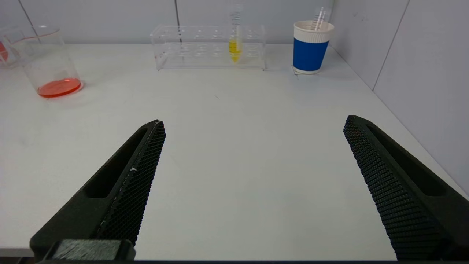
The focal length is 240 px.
need width of the blue-banded paper cup
I need it in centimetres.
=> 6.3 centimeters
What size is the blue-banded paper cup along its longest edge? I need it in centimetres.
=> 9.2 centimeters
